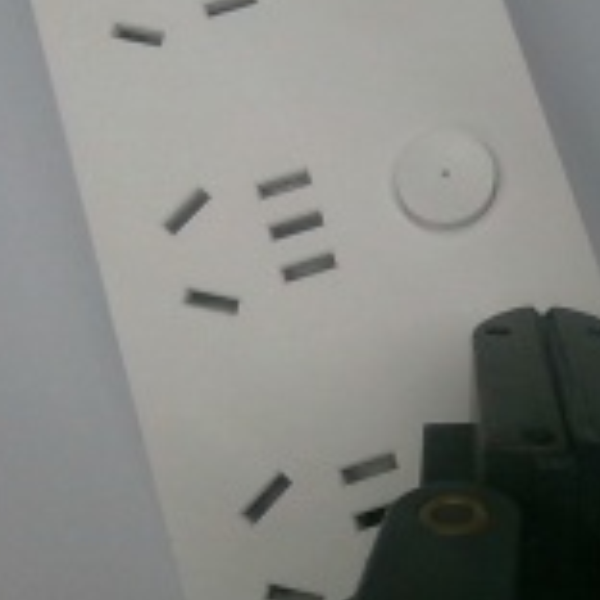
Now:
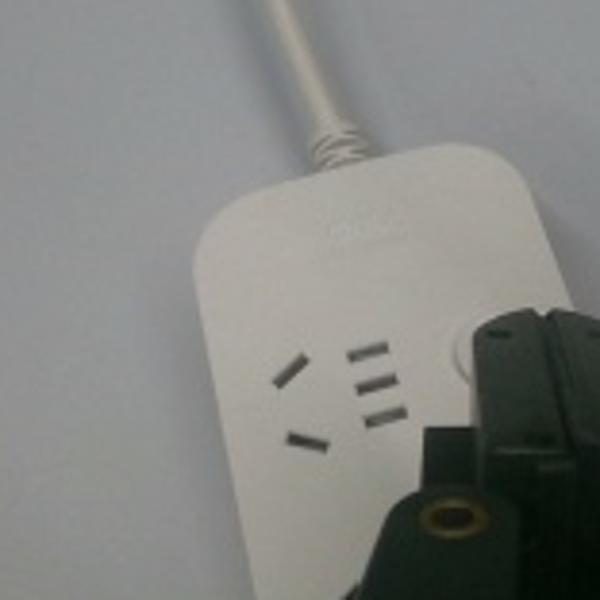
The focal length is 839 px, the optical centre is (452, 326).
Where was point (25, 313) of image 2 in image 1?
out of view
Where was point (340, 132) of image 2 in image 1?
out of view
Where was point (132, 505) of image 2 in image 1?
out of view
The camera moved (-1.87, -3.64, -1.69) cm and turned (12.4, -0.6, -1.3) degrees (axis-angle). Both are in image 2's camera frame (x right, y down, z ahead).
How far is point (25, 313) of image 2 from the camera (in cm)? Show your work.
Match in image 1: out of view, so can't triangulate
Estimated depth ≈ 18.8 cm
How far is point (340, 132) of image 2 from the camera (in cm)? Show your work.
Match in image 1: out of view, so can't triangulate
Estimated depth ≈ 17.8 cm
